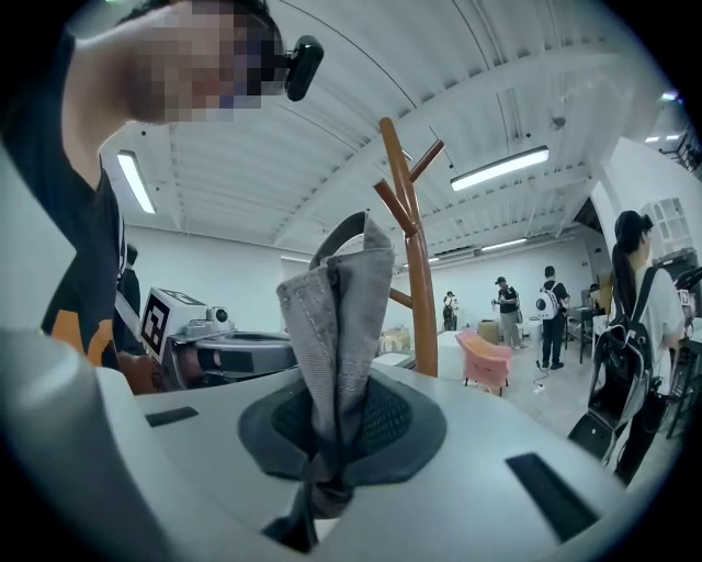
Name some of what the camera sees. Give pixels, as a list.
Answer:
- cap [336,328]

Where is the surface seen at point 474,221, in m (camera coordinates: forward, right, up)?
(2.995, 2.726, 1.192)

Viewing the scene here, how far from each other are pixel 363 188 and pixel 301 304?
7.960 feet

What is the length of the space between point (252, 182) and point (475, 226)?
447.0 centimetres

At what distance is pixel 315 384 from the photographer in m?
0.077

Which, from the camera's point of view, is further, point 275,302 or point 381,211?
point 275,302

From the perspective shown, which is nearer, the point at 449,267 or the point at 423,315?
the point at 423,315

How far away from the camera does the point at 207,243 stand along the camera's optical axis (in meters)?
2.538

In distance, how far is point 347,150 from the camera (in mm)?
1552

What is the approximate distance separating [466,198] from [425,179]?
1006 mm

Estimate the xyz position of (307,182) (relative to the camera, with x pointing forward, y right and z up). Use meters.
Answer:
(2.007, -0.553, 1.247)

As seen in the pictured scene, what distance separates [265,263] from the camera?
3314 mm

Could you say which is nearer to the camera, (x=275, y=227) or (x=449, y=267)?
(x=275, y=227)

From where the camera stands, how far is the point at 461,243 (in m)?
3.910

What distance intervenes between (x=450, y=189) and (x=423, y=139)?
1072 mm

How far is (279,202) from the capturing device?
234.5 cm

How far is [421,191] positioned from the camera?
2219 millimetres

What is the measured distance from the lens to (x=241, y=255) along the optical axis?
2.981 metres
